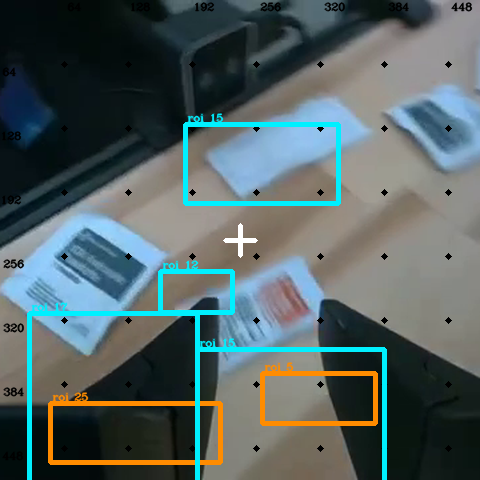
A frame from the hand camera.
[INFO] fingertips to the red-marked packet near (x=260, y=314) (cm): 8
